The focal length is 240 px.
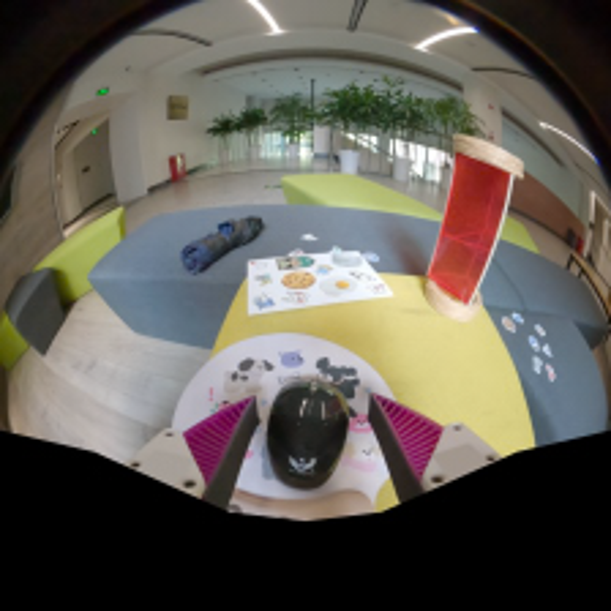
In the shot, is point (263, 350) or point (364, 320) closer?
point (263, 350)

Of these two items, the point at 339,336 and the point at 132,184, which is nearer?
the point at 339,336

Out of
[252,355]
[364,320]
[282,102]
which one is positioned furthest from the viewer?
[282,102]

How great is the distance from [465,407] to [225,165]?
255.75 inches

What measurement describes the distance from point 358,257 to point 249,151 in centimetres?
628.2

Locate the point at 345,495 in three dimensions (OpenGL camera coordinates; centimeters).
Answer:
(3.1, -14.8, -13.9)

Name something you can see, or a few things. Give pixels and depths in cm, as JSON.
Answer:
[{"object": "round white mat", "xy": [260, 375], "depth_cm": 23.8}, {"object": "yellow table", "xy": [451, 342], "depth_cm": 27.1}, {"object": "black mouse", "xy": [306, 424], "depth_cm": 13.5}]

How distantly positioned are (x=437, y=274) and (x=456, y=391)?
7.02 inches

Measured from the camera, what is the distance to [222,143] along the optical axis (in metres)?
4.91

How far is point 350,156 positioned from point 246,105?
3730 mm

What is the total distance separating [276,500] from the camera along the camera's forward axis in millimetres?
138

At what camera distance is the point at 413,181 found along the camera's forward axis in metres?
3.65

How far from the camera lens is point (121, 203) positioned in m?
3.40

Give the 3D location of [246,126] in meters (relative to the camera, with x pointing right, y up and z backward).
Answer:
(-1.502, 4.528, -4.660)

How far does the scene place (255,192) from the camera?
8.799 feet

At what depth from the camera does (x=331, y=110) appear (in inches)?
108.42

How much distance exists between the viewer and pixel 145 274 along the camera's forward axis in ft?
1.66

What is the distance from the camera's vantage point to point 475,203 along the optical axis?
8.58 inches
